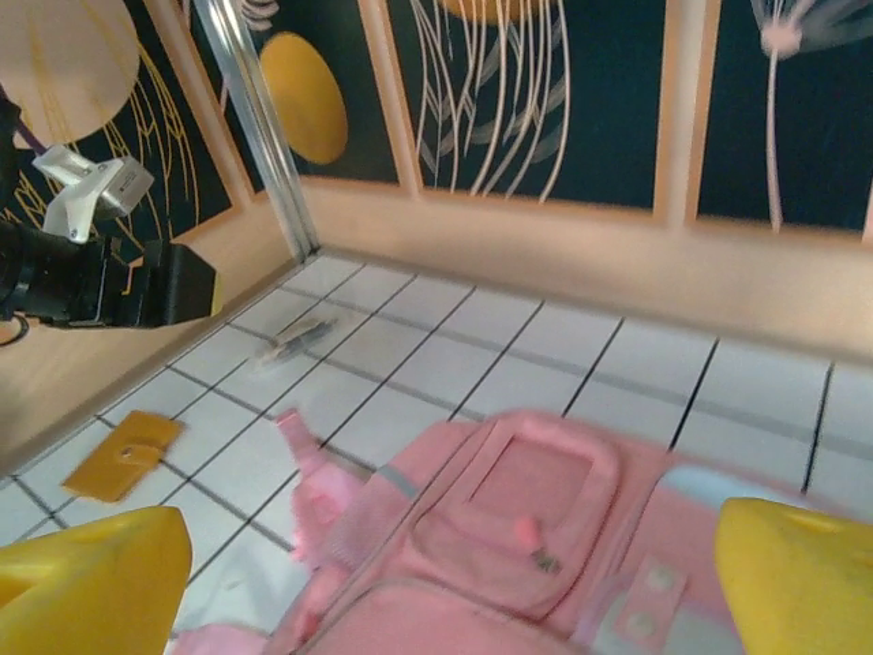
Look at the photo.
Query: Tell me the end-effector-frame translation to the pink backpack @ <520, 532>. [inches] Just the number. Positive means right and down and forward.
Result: [+2.1, +8.1, +7.6]
